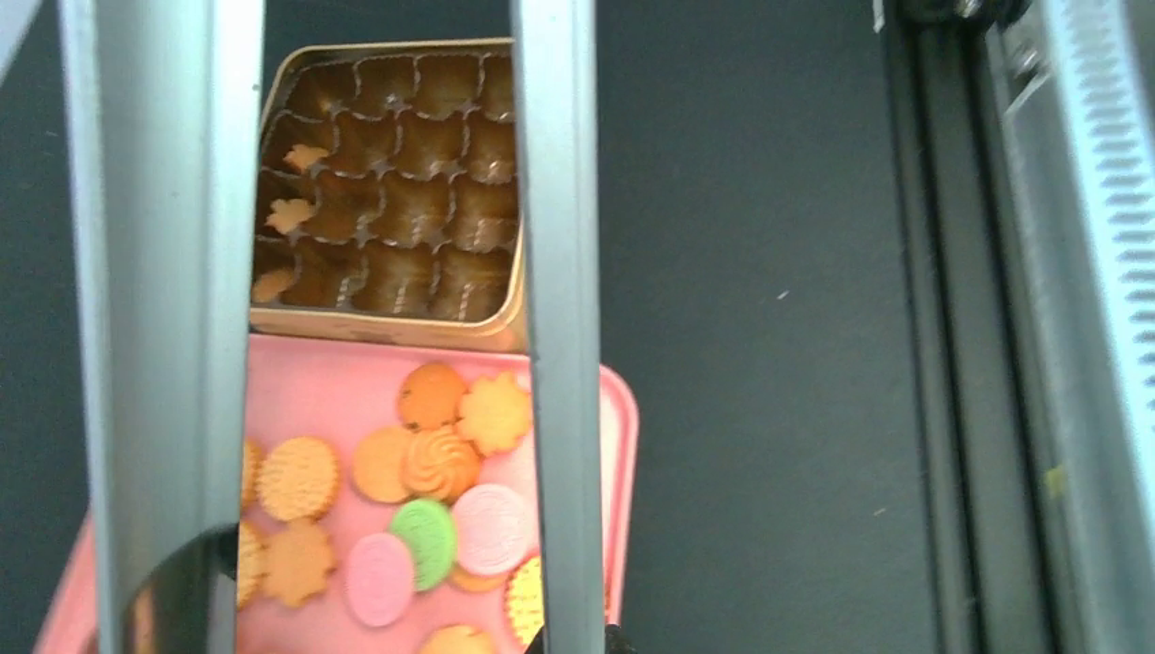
(1) If a pan meant to centre the orange cookie located at (298, 477) went the wrong way, which edge of the view would the orange cookie located at (298, 477) drift toward, left or right?
Solution: left
(2) If this photo were flipped left-to-right, would the pink cookie located at (491, 518) appear to the right or left of the orange cookie located at (298, 477)?
Solution: left
